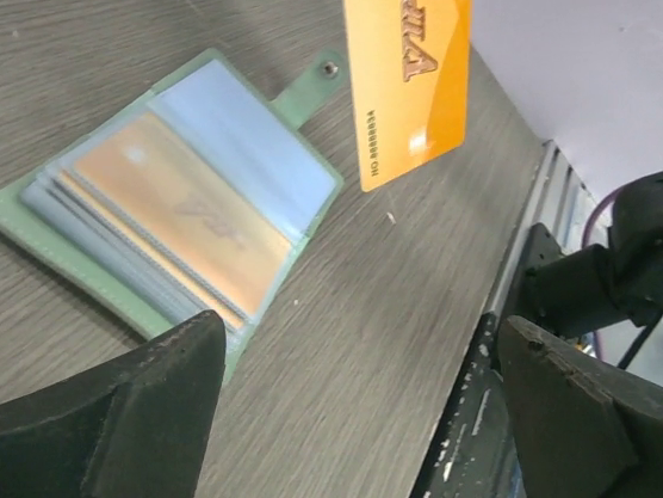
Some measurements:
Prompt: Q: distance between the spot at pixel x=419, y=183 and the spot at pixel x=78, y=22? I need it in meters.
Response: Roughly 0.233 m.

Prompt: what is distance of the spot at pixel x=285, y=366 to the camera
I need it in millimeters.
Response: Estimated at 235 mm.

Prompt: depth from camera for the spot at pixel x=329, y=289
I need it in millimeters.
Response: The camera is 274 mm from the spot at pixel x=329, y=289.

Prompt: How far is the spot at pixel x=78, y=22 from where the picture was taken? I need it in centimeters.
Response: It's about 24.3 cm away.

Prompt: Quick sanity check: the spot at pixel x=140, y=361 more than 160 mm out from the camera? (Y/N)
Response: N

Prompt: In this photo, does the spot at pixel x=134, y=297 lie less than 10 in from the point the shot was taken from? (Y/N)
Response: Y

